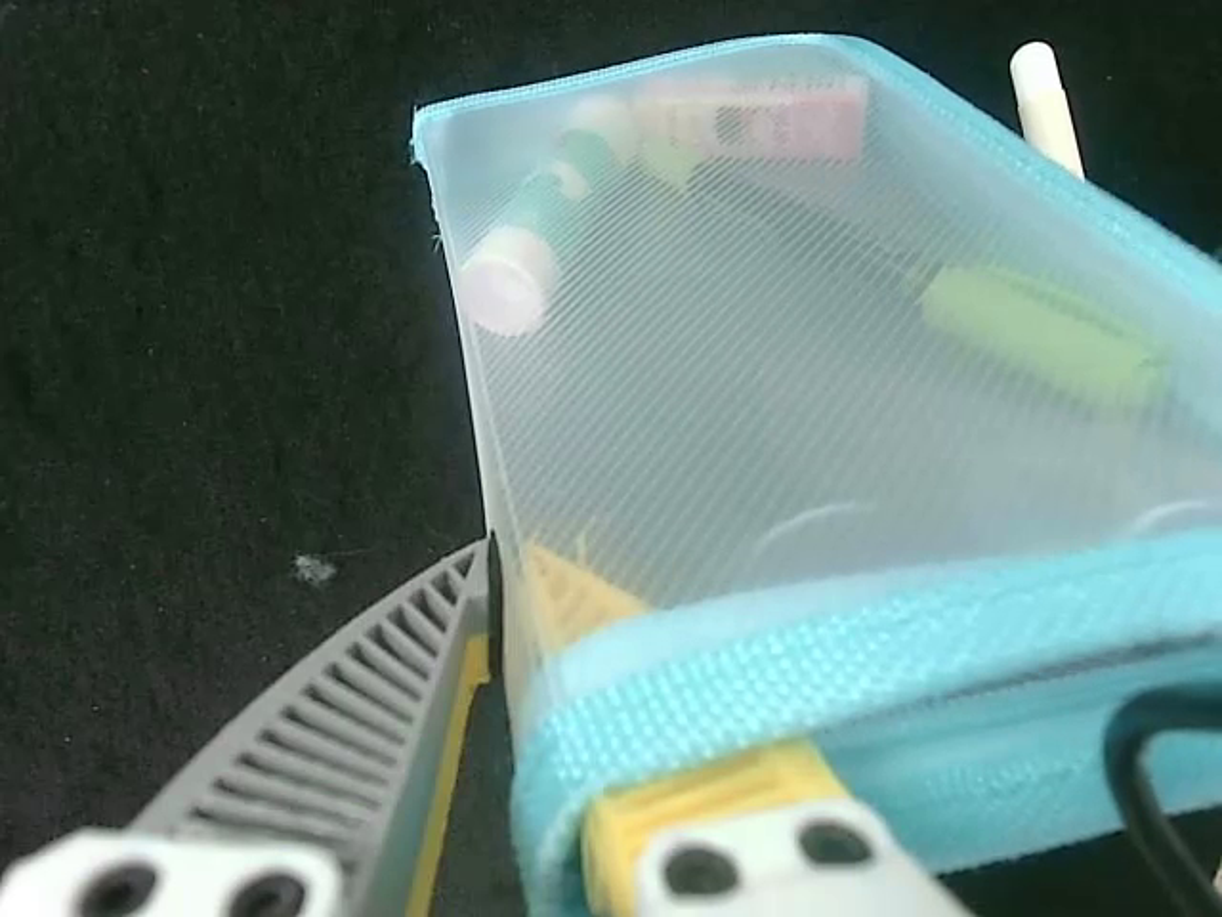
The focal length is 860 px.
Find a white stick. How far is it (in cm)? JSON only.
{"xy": [1043, 92], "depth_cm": 31.4}
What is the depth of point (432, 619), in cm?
11.8
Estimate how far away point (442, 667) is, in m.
0.11
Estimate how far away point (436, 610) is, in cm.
11.9
